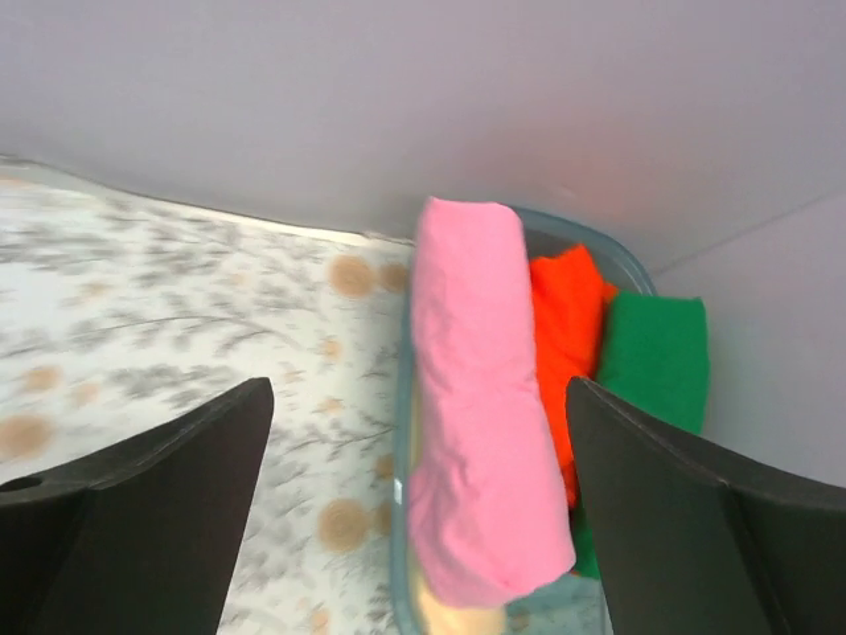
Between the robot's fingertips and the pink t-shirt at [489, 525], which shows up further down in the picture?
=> the pink t-shirt at [489, 525]
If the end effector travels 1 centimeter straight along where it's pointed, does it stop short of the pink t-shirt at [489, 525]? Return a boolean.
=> true
